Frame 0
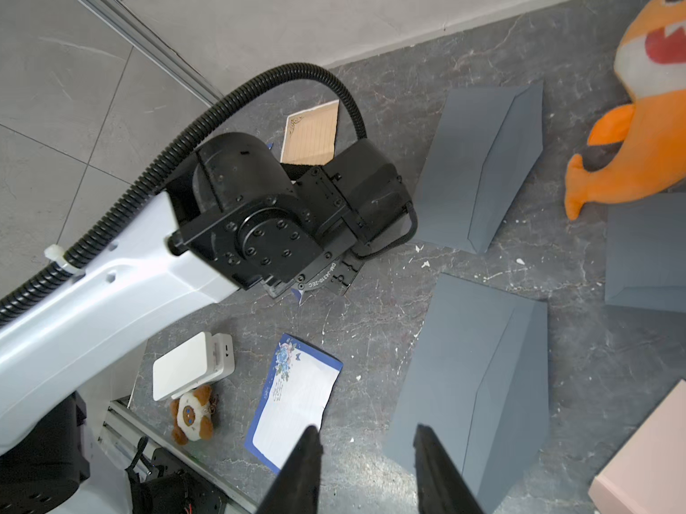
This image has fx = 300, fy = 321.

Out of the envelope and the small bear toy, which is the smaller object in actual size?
The small bear toy
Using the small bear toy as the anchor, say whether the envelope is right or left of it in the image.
Right
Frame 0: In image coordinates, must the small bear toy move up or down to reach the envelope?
Up
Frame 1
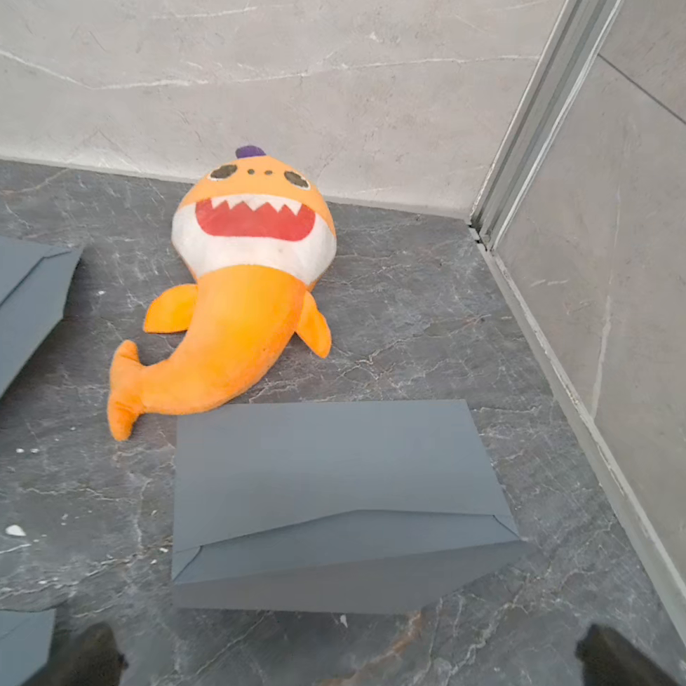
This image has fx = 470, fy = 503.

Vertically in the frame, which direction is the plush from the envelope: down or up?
Up
